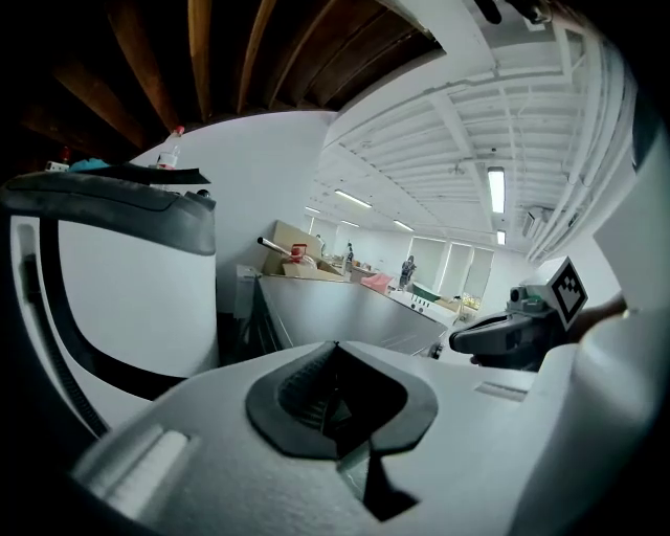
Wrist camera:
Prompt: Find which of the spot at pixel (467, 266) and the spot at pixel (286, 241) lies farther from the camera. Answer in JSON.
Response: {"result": "spot at pixel (467, 266)"}

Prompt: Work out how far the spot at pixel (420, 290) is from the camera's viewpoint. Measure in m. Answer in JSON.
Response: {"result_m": 5.09}

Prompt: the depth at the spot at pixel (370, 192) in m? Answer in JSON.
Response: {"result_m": 3.84}

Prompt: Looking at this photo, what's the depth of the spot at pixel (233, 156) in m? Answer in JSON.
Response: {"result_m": 1.08}

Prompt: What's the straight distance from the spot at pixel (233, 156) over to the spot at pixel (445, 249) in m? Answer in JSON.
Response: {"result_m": 6.40}

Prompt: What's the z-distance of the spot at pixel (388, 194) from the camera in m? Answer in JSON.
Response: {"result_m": 3.61}

